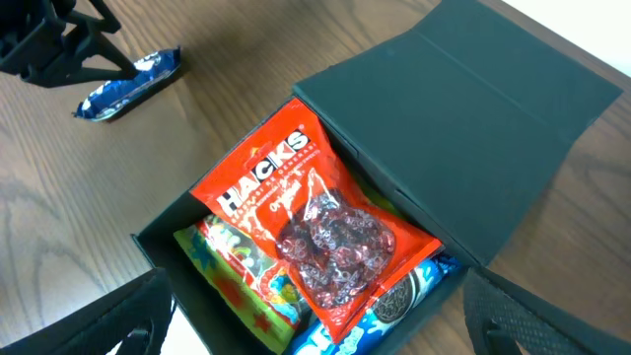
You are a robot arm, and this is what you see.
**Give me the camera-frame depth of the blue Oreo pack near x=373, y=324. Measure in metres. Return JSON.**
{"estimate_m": 0.24}

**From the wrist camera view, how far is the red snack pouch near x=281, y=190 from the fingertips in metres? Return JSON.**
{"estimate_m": 0.15}

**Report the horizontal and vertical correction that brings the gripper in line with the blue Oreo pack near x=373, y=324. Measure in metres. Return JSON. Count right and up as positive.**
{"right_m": 0.05, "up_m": -0.13}

